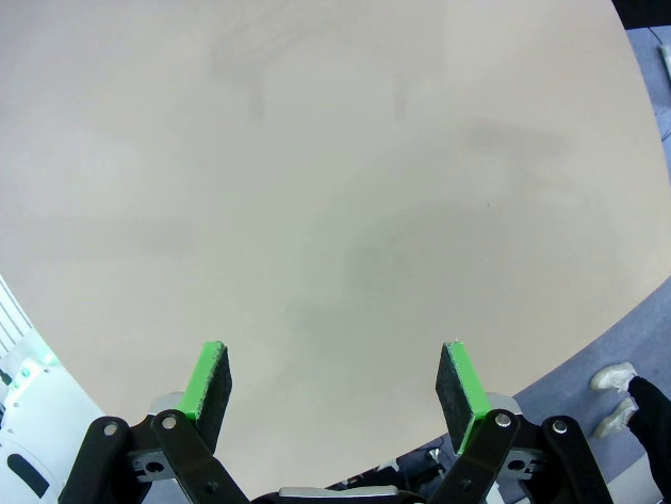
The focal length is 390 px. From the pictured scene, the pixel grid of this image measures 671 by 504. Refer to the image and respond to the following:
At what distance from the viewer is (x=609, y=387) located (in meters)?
1.433

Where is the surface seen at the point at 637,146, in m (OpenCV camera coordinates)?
(0.279, -0.100, 0.267)

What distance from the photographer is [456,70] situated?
9.54 inches

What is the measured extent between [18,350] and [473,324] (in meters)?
0.590

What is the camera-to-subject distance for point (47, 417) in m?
0.391

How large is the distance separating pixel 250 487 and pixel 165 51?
1.331ft

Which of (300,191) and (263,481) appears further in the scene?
(263,481)

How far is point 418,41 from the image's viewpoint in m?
0.234

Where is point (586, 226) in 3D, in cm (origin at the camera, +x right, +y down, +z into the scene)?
(21.9, -2.4, 28.6)

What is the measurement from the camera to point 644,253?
301 mm

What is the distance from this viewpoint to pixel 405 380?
31.5 cm

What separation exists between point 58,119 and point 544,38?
0.380 meters

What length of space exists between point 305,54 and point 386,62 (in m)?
0.055

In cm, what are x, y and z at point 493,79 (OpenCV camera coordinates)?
(11.5, -12.7, 24.5)

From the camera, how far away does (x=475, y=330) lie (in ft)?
1.003

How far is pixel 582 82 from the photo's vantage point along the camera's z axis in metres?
0.248

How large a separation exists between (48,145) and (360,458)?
39.5cm

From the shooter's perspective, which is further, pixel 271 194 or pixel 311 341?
pixel 311 341

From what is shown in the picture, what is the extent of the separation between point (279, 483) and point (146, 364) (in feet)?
0.602

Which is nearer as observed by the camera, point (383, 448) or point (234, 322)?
point (234, 322)

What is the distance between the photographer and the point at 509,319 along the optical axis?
0.306 meters
